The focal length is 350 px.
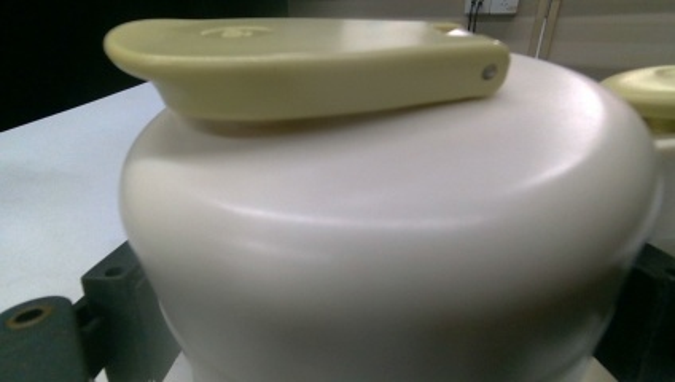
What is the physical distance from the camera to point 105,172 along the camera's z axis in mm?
291

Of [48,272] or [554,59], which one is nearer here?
[48,272]

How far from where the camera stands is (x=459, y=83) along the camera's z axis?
0.202ft

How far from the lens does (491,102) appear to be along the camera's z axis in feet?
0.21

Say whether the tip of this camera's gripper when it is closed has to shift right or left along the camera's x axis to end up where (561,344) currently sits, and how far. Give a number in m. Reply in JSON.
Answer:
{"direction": "right", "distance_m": 0.028}

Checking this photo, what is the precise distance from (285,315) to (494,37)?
1.48 m

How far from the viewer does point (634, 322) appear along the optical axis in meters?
0.07

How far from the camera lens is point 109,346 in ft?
0.21

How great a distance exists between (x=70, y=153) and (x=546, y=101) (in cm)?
39.7

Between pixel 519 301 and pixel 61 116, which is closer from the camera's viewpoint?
pixel 519 301

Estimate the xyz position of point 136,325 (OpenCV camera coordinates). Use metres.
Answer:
(-0.037, 0.025, 0.063)

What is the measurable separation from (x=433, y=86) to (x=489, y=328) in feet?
0.13

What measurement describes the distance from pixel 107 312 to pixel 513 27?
147.8 cm

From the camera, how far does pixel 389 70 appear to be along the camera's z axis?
0.184 feet

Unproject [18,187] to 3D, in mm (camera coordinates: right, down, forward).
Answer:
(-263, -3, 283)

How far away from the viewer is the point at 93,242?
0.21m

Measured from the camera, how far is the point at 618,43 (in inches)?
43.53

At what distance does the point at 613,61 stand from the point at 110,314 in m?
1.51

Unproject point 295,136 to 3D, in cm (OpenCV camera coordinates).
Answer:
(-0.7, -0.9, 5.9)

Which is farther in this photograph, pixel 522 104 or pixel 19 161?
pixel 19 161

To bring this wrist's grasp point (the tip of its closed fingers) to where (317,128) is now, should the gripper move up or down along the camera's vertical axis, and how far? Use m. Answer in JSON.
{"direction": "up", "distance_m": 0.017}

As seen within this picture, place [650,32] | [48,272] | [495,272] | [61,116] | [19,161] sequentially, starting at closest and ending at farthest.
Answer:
[495,272], [48,272], [19,161], [61,116], [650,32]

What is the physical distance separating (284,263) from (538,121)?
0.05 meters

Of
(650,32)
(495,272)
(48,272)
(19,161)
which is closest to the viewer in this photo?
(495,272)

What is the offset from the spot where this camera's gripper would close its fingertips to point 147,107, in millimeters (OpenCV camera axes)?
(-243, -109, 313)

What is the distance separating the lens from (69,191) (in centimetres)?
27.0

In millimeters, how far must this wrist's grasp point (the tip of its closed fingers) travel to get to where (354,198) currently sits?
66
